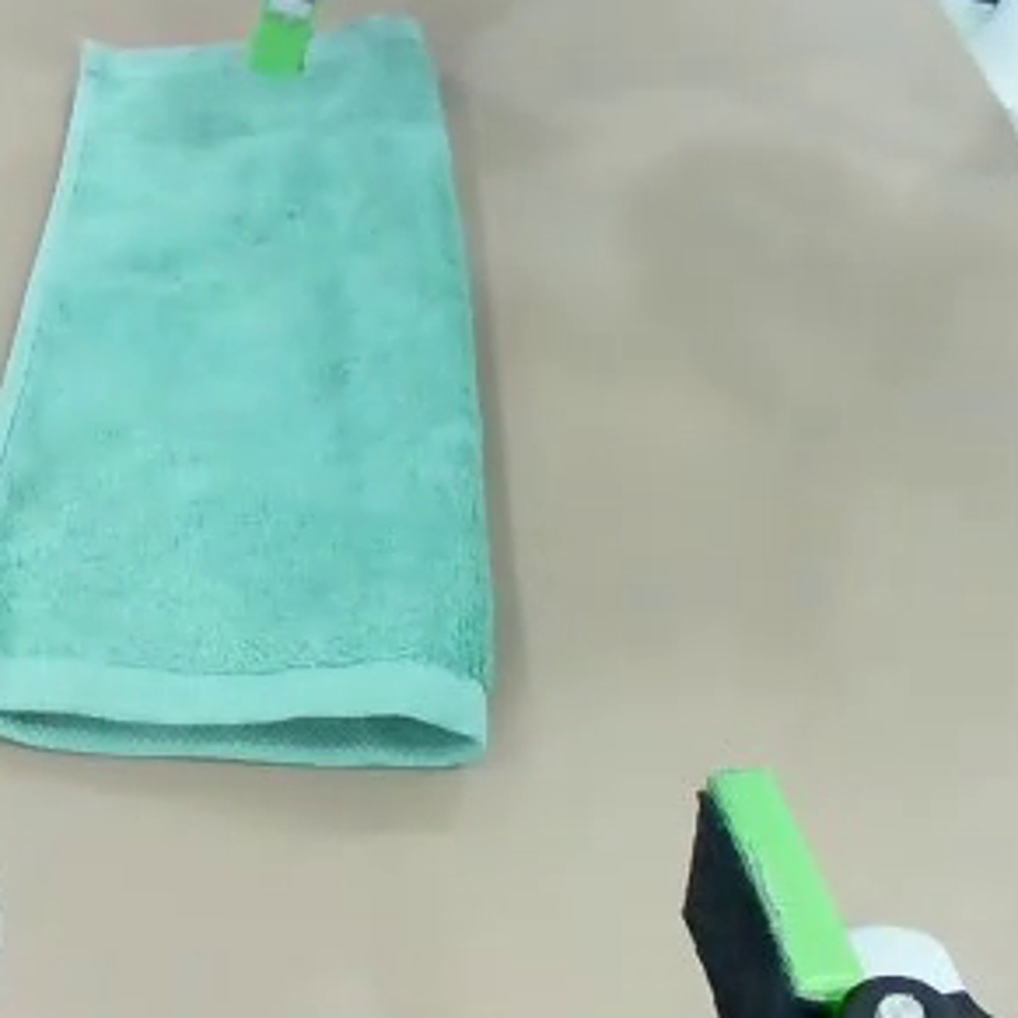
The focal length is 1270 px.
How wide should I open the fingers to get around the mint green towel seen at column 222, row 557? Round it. 0.17 m
